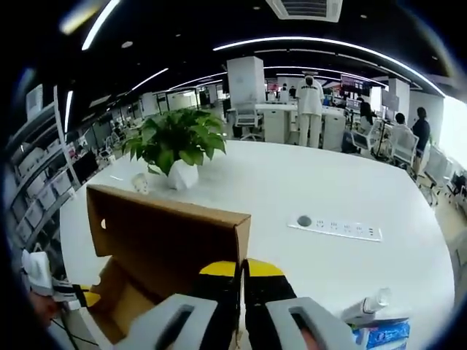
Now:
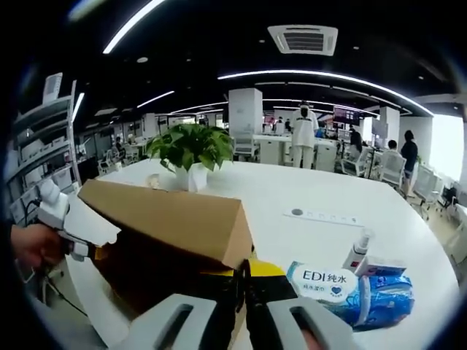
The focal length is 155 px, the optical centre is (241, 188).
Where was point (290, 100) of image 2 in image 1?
[293, 67]
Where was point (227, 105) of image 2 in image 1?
[226, 75]
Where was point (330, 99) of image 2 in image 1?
[336, 67]
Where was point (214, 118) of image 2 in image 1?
[214, 89]
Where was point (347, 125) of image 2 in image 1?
[355, 94]
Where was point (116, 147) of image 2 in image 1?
[115, 133]
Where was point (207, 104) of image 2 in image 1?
[206, 76]
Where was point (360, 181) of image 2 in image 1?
[375, 167]
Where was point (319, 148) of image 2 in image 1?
[327, 118]
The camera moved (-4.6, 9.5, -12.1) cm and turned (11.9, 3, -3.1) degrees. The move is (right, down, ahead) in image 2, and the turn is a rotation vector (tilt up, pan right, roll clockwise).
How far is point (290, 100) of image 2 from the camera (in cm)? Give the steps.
In image 1: (293, 67)
Lens distortion: too large to triangulate
Depth ≈ 511.5 cm
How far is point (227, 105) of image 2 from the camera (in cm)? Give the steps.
In image 1: (226, 75)
Lens distortion: too large to triangulate
Depth ≈ 520.6 cm
